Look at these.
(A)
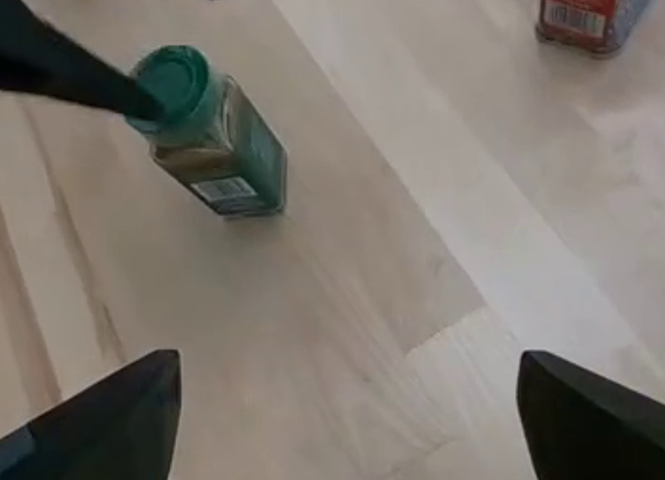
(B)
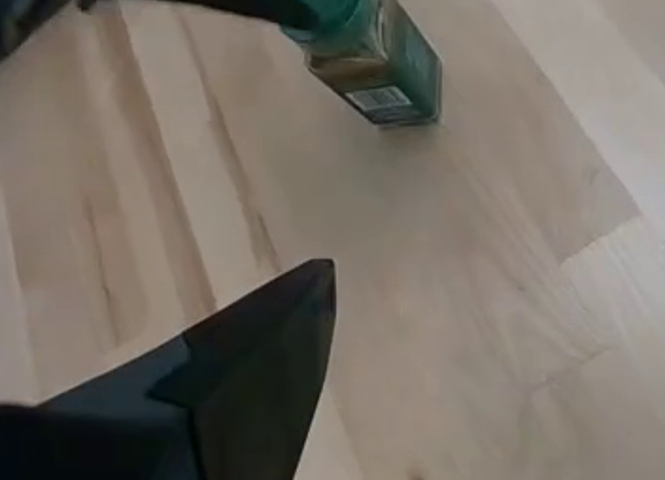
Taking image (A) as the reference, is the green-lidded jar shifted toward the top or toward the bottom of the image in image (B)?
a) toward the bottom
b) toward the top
b)
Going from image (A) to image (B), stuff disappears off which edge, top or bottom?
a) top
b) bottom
a)
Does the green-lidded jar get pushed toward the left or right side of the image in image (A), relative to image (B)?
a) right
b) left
b)
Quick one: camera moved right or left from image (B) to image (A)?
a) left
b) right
b)
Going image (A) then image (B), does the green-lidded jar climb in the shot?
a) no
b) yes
b)
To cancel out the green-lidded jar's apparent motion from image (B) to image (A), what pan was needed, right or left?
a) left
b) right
a)
